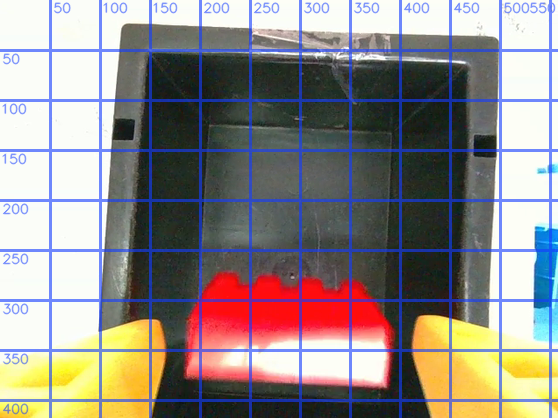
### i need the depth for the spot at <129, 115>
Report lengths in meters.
About 0.106 m

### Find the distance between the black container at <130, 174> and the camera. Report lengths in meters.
About 0.106 m

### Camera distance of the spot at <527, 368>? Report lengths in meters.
About 0.070 m

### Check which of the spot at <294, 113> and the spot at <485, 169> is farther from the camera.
The spot at <294, 113>

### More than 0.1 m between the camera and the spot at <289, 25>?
Yes

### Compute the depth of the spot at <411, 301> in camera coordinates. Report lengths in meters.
About 0.142 m

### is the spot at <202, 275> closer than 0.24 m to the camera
Yes

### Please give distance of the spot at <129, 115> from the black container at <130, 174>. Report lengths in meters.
About 0.019 m

